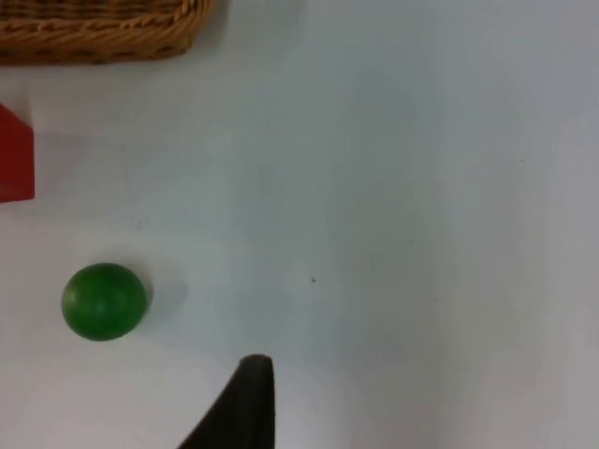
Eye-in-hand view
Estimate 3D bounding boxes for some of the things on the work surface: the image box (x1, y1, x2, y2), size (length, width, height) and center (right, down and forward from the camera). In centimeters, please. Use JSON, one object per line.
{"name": "green ball", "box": [62, 263, 147, 341], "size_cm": [4.2, 4.2, 3.8], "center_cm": [-10.9, 4.6, 32.9]}

